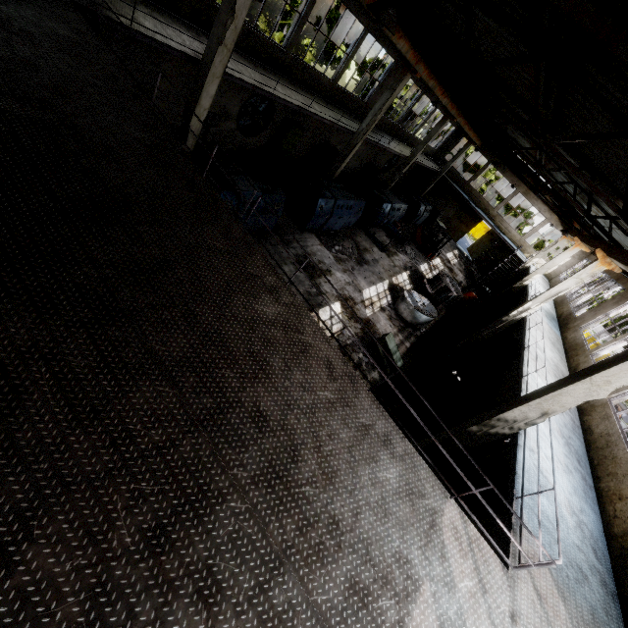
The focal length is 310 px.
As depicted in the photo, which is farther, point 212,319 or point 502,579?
point 502,579

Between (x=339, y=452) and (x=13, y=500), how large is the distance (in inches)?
114

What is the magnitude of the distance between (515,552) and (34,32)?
1110 centimetres

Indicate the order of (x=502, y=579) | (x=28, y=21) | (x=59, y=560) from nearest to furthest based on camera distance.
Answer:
(x=59, y=560) → (x=502, y=579) → (x=28, y=21)

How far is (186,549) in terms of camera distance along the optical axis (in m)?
2.40

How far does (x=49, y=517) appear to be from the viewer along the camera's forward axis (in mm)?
2078

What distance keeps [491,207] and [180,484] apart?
38.8 meters

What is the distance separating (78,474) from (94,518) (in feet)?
1.08

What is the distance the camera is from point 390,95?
15727mm

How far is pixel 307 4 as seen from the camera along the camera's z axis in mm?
12492

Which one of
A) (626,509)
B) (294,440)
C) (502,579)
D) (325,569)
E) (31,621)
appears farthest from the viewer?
(626,509)

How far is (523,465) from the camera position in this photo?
236 inches

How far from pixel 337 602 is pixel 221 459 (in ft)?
5.33

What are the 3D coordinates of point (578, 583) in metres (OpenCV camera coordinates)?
(4.25, 4.33, 5.05)

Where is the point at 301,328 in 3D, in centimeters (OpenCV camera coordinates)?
(-19, 21, 474)

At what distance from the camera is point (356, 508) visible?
3.47 meters

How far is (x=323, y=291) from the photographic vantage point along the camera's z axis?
1341 centimetres

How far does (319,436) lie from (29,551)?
8.43 ft

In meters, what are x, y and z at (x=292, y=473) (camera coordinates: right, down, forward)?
(-0.22, 1.66, 3.28)

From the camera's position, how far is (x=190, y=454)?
2.81 m

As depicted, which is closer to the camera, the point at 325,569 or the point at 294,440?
the point at 325,569

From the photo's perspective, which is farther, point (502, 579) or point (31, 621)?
point (502, 579)

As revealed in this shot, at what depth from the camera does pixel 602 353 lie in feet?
43.7
